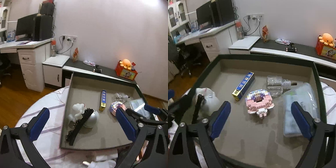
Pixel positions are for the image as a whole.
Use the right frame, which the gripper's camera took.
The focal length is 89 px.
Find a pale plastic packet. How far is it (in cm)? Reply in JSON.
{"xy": [308, 100], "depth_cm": 15.0}
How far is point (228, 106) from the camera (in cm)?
10.4
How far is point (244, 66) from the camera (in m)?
0.259
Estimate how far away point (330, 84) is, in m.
0.821
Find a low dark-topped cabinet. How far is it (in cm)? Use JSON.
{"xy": [305, 51], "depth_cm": 92.0}
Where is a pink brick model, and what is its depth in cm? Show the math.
Position in the image: (259, 103)
Edge pixels: (247, 107), (272, 99)
Apparent span = sqrt((272 - 247)**2 + (107 - 99)**2) = 26 px
Actual span ~ 5.1 cm
Depth = focal length * actual span / apparent span = 89 * 5.1 / 26 = 17.5 cm
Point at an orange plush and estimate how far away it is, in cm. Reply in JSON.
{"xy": [327, 37], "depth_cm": 67.9}
